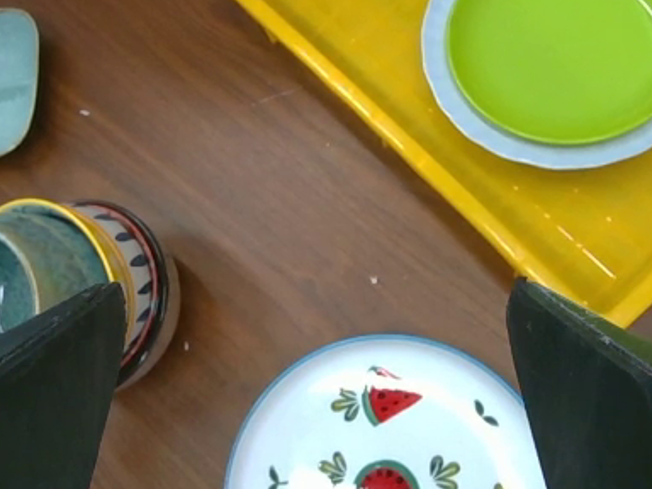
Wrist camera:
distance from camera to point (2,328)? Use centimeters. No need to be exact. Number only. 41
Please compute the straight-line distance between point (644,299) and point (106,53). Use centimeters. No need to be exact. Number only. 44
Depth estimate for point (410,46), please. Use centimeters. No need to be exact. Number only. 48
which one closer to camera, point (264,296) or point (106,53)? point (264,296)
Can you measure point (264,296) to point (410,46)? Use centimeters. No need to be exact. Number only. 21
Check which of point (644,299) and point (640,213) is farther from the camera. point (640,213)
